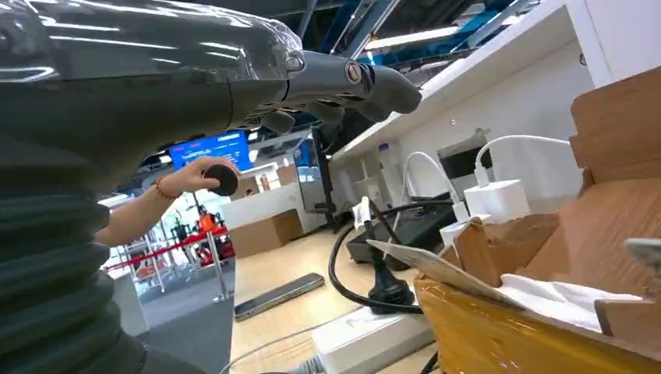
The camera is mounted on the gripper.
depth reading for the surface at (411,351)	9.8 inches.
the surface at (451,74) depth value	19.2 inches.
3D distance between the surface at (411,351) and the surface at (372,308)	1.7 inches.
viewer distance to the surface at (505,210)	11.2 inches.
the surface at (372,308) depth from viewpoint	10.6 inches.
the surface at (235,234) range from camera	51.3 inches.
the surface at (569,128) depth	21.2 inches.
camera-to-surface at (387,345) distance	9.6 inches.
